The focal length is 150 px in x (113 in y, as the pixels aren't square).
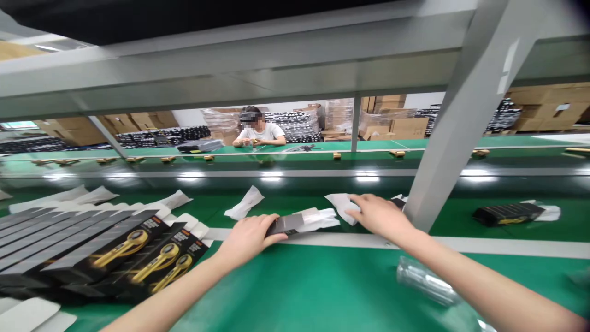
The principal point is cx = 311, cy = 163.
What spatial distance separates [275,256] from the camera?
1.030 ft

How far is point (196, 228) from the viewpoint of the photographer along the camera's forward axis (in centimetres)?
37.5

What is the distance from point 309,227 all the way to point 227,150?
1375 mm

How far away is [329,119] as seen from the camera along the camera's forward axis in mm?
4761

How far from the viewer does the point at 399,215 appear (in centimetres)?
25.1

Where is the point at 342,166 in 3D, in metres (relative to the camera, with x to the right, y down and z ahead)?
(0.266, 0.032, 1.246)

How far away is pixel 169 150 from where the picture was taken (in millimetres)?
1301

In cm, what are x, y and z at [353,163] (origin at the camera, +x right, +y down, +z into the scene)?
(33.6, 0.0, 118.6)

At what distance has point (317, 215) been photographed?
33.3 cm

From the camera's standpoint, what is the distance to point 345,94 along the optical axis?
894 millimetres

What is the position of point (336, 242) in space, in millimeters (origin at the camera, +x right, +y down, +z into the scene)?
(55, 237, 326)

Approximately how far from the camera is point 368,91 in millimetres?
792

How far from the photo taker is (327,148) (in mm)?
1193

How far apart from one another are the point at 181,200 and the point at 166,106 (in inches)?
37.13

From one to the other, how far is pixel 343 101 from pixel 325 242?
5.347 m
